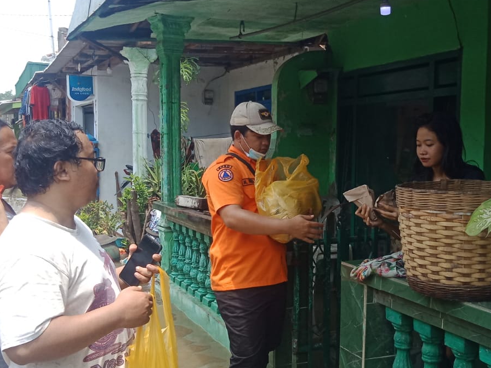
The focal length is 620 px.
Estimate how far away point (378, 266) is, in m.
2.97
